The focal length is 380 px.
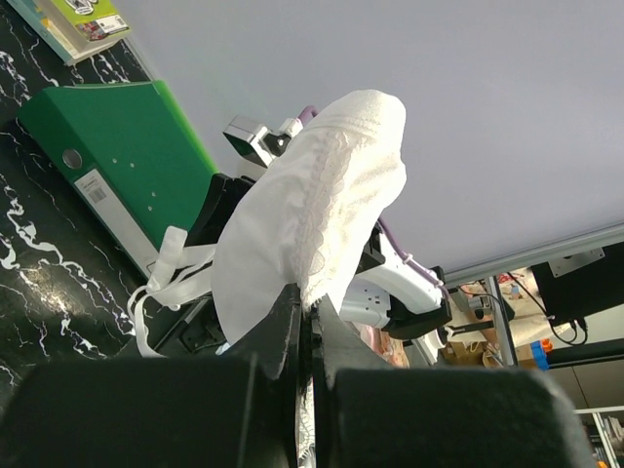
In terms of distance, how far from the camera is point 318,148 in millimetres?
155

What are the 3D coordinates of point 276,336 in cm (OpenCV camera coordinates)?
(-0.9, 2.3, 8.8)

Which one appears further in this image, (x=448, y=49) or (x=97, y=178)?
(x=448, y=49)

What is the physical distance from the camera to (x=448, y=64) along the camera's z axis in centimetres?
70.7

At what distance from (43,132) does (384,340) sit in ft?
2.959

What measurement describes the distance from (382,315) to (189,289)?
0.380m

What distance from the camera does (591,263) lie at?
1011mm

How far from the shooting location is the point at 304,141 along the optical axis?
0.530 feet

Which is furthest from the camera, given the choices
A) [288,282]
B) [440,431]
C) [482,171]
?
[482,171]

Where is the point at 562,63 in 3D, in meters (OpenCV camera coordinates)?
(0.440, -0.308, 0.666)

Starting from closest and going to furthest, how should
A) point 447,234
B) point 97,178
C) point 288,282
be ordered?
point 288,282, point 97,178, point 447,234

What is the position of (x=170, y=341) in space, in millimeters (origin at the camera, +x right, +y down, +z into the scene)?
(-231, 168, 609)

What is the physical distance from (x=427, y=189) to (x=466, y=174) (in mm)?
85

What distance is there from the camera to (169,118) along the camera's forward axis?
2.472 feet

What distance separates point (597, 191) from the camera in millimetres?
750

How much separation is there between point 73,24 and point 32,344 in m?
0.493

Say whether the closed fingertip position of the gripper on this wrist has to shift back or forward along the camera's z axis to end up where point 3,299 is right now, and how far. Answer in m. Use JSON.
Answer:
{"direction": "forward", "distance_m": 0.295}

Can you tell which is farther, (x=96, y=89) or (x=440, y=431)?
(x=96, y=89)

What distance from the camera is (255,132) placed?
0.341 metres

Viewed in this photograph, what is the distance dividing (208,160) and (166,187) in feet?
0.727

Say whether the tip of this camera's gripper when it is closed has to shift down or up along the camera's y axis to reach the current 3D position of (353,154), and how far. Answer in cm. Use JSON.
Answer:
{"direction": "up", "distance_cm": 5.2}

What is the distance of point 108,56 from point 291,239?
749mm

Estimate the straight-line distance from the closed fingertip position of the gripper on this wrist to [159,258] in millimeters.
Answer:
244

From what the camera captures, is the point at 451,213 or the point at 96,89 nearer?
the point at 96,89

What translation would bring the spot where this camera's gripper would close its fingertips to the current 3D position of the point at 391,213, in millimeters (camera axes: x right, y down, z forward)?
(181, -76, 724)

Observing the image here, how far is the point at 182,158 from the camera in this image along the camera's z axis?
73.4 cm

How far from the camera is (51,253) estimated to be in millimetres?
505
